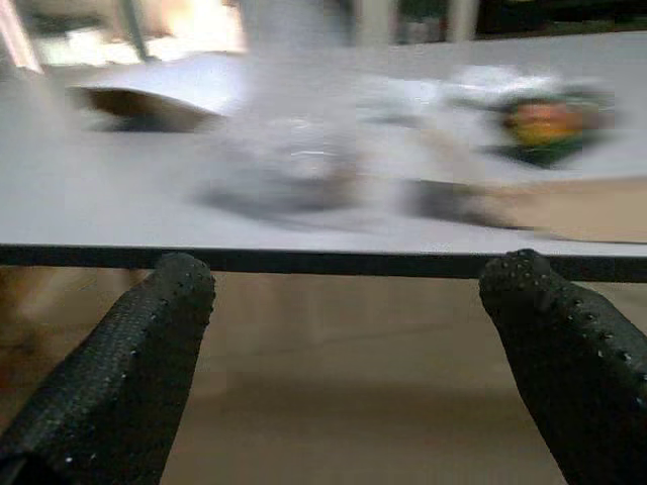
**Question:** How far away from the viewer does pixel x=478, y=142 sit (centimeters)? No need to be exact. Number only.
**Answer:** 31

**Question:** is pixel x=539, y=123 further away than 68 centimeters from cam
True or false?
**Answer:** False

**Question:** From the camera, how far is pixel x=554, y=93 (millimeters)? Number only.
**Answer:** 306

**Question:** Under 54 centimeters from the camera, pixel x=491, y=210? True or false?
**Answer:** True

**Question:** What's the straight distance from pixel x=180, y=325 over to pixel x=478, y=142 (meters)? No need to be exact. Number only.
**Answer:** 0.28

